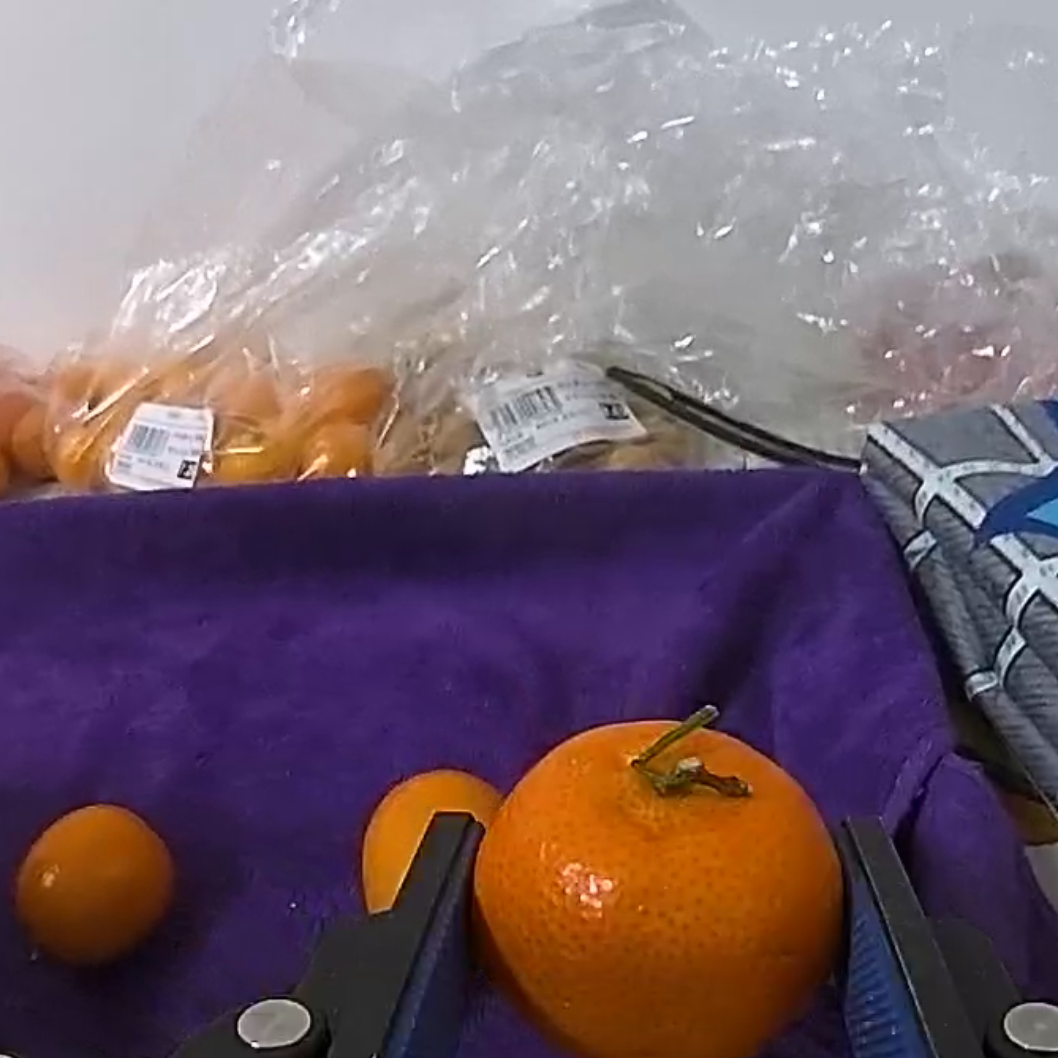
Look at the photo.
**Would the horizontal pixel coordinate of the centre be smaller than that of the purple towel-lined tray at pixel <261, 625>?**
No.

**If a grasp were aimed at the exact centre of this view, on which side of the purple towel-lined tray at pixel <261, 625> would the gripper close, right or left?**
Right.

